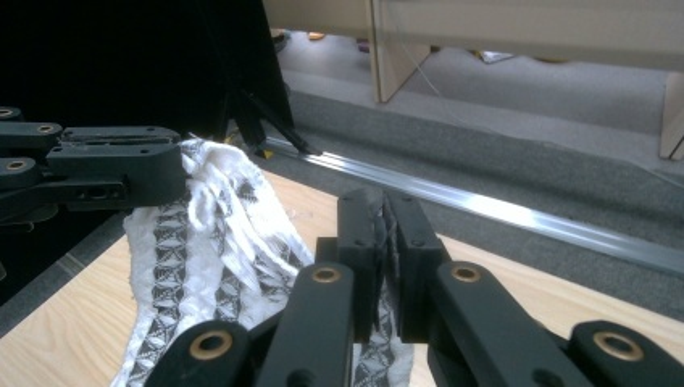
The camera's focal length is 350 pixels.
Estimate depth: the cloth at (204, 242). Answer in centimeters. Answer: 15.1 centimeters
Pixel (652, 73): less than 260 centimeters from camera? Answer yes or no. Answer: yes
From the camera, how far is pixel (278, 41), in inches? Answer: 97.8 inches
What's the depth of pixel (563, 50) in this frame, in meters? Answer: 1.229 meters
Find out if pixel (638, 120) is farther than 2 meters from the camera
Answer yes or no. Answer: no
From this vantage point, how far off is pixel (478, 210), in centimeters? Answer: 123.9 centimeters
